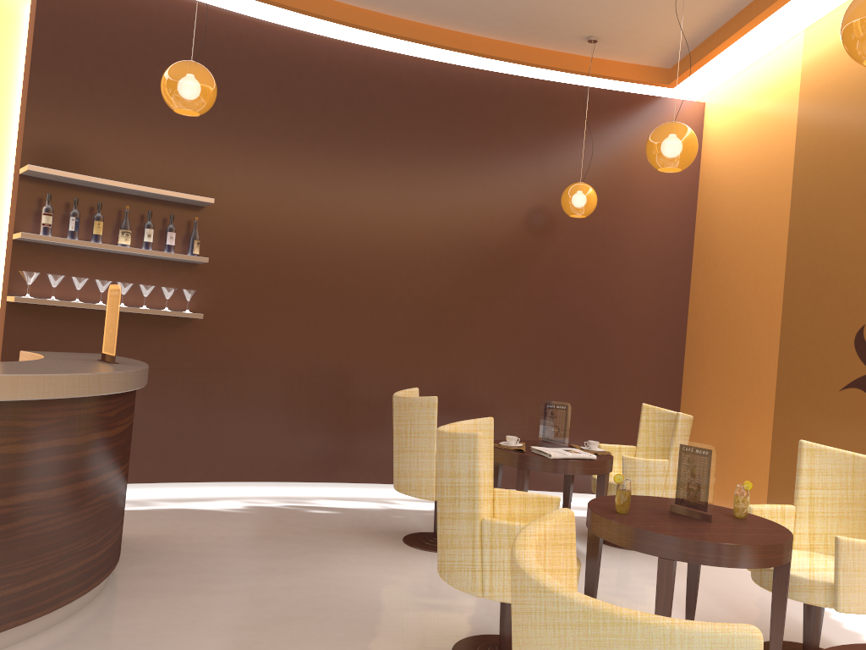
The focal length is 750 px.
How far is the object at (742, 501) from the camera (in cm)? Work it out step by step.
Edges: (745, 480), (740, 518)
Actual size: about 17.6 cm
Size in the image = sqrt((745 - 740)^2 + (518 - 480)^2) = 38 px
Depth = focal length * actual size / size in the image = 750 * 17.6 / 38 = 347.4 cm
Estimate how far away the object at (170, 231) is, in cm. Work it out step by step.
Edges: (173, 214), (168, 252)
Actual size: about 28.6 cm
Size in the image = sqrt((173 - 168)^2 + (252 - 214)^2) = 38 px
Depth = focal length * actual size / size in the image = 750 * 28.6 / 38 = 564.5 cm
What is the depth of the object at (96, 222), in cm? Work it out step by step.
Edges: (101, 203), (96, 243)
Actual size: about 28.5 cm
Size in the image = sqrt((101 - 96)^2 + (243 - 203)^2) = 40 px
Depth = focal length * actual size / size in the image = 750 * 28.5 / 40 = 534.4 cm
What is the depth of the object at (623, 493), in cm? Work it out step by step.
Edges: (621, 474), (623, 513)
Actual size: about 17.5 cm
Size in the image = sqrt((623 - 621)^2 + (513 - 474)^2) = 39 px
Depth = focal length * actual size / size in the image = 750 * 17.5 / 39 = 336.5 cm
